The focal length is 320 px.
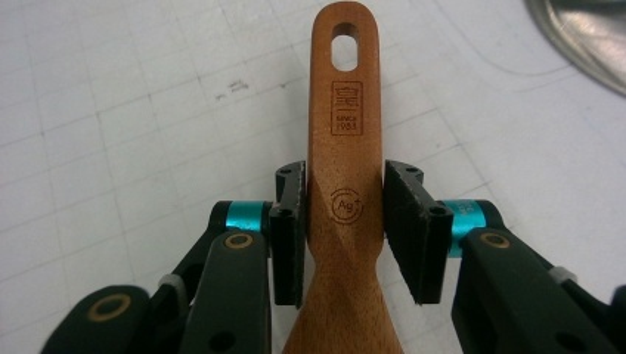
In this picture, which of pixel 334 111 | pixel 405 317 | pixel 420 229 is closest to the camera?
pixel 420 229

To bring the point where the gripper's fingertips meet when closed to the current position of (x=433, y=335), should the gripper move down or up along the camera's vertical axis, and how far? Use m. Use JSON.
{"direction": "down", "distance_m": 0.050}

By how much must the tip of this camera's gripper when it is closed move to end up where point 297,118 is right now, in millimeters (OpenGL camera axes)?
(-16, 32, -30)

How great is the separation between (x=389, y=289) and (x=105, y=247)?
110 mm

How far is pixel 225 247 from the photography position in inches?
2.56

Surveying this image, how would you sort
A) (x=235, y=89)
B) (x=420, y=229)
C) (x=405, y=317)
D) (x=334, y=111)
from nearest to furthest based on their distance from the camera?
(x=420, y=229) → (x=334, y=111) → (x=405, y=317) → (x=235, y=89)

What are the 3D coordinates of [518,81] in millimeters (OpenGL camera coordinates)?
(97, 44, -149)

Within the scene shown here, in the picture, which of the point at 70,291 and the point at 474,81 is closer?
the point at 70,291

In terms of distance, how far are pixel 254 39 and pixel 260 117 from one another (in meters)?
0.044

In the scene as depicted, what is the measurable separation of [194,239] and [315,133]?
6.8 centimetres

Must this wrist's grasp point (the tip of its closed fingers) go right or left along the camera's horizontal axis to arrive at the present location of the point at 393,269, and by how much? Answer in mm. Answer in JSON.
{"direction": "right", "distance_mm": 22}

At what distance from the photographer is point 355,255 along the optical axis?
84 millimetres

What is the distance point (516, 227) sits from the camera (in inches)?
4.96

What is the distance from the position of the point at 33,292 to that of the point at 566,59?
25.0 cm

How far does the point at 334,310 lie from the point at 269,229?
0.028 m

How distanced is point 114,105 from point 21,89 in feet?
0.153

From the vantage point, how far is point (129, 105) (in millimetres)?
146

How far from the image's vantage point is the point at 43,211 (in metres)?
0.129

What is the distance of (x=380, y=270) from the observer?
0.121 m

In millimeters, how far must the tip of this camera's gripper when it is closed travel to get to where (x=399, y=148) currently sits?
42

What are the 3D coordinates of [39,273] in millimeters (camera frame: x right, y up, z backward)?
(-104, -37, -121)

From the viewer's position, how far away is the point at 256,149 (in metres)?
0.138

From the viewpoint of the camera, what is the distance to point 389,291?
0.389ft

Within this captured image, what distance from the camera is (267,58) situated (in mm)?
154

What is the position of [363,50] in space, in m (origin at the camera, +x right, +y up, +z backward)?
(0.016, 0.039, -0.100)

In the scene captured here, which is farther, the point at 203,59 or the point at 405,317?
the point at 203,59

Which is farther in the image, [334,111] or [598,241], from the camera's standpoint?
[598,241]
